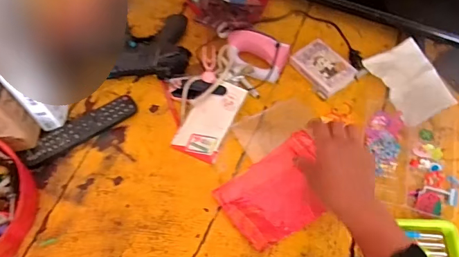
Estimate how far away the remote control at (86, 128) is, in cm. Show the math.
Edge pixels: (23, 161), (133, 99)
Real span across the line of sight: about 21.6 cm
Apparent span = sqrt((133 - 23)^2 + (161 - 99)^2) = 126 px
Focal length: about 390 px
Distance = focal length * real span / apparent span = 390 * 21.6 / 126 = 66.9 cm
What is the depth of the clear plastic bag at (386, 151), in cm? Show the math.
Edge pixels: (386, 108), (389, 205)
Real span across the line of sight: about 16.9 cm
Apparent span = sqrt((389 - 386)^2 + (205 - 108)^2) = 97 px
Distance = focal length * real span / apparent span = 390 * 16.9 / 97 = 67.9 cm
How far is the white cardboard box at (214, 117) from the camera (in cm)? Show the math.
Edge pixels: (228, 82), (190, 154)
Real span across the line of sight: about 14.3 cm
Apparent span = sqrt((228 - 190)^2 + (154 - 82)^2) = 81 px
Distance = focal length * real span / apparent span = 390 * 14.3 / 81 = 68.9 cm
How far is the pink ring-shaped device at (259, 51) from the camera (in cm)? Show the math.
Edge pixels: (226, 40), (287, 60)
Real span across the line of sight: about 12.0 cm
Apparent span = sqrt((287 - 226)^2 + (60 - 40)^2) = 64 px
Distance = focal length * real span / apparent span = 390 * 12.0 / 64 = 73.1 cm
